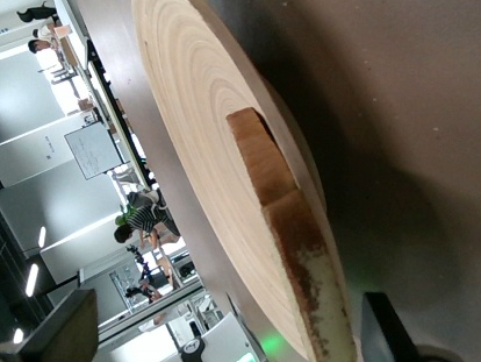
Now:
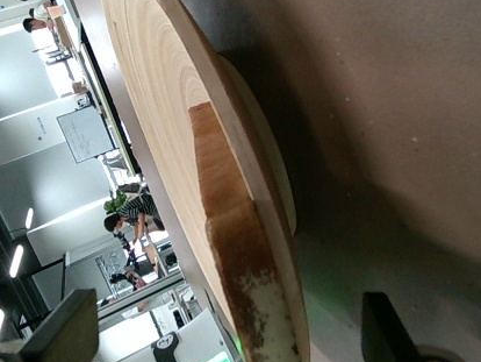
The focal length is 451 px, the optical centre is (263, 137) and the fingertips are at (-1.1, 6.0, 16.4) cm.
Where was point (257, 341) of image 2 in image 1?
[313, 305]
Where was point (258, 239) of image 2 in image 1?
[308, 220]
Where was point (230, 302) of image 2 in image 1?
[289, 273]
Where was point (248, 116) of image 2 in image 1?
[288, 119]
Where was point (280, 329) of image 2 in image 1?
[332, 294]
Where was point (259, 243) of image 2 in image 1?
[310, 223]
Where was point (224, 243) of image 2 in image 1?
[281, 224]
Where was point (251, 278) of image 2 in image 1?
[306, 252]
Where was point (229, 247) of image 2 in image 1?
[285, 227]
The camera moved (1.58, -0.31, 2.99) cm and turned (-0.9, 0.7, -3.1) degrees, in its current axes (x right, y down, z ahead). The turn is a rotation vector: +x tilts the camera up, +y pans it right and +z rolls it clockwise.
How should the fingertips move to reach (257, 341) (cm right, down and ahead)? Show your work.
Same point in image 1: (313, 305)
Lens distortion: small
Without the rotation = (313, 305) rotated by (0.9, -0.7, 3.1) degrees = (298, 299)
Parallax in y = 299 - 341 = -42 px
Pixels from centre = 299 - 137 = 162 px
Depth = (focal length · move down - pixels from centre · move ahead) / parallax = (451 · (-0.31) - 162 · 2.99) / (-42) = (-139.81 - 484.38) / (-42) = -624.19 / (-42) = 14.9 cm
Right of the camera = (x - centre x) · depth / focal length = (257 - 263) · 14.9 / 451 = -0.2 cm
Down from the camera = (y - centre y) · depth / focal length = (341 - 137) · 14.9 / 451 = 6.7 cm
Offset = (right, down, depth) - fingertips = (-0.2, 6.7, 14.9) - (-1.1, 6.0, 16.4) = (0.9, 0.7, -1.5) cm
Would closing now pinch that exact spot? yes
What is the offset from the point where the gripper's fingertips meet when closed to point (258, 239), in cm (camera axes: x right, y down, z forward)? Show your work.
Same point in image 1: (308, 220)
Lens distortion: small
Without the rotation = (308, 220) rotated by (0.9, -0.7, 3.1) degrees = (298, 215)
Parallax in x = 298 - 258 = 40 px
Pixels from centre = 298 - 263 = 35 px
Depth = (focal length · move right - pixels from centre · move ahead) / parallax = (451 · 1.58 - 35 · 2.99) / 40 = (712.58 - 104.65) / 40 = 607.93 / 40 = 15.2 cm
Right of the camera = (x - centre x) · depth / focal length = (258 - 263) · 15.2 / 451 = -0.2 cm
Down from the camera = (y - centre y) · depth / focal length = (239 - 137) · 15.2 / 451 = 3.4 cm
Offset = (right, down, depth) - fingertips = (-0.2, 3.4, 15.2) - (-1.1, 6.0, 16.4) = (0.9, -2.6, -1.2) cm
Would closing now pinch that exact spot? no
